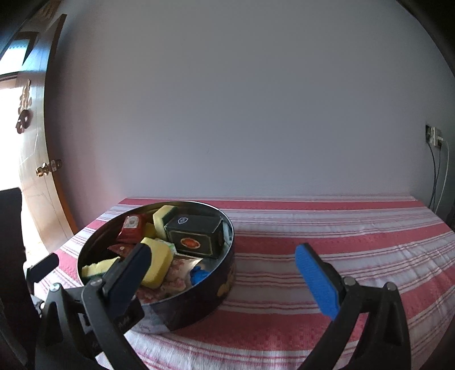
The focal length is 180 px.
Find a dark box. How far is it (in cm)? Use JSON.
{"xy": [195, 235], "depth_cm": 31.0}
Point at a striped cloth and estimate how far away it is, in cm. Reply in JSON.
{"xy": [269, 323], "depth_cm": 18.1}
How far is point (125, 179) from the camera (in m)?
0.647
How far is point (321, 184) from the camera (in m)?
0.508
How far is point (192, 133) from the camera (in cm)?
52.5
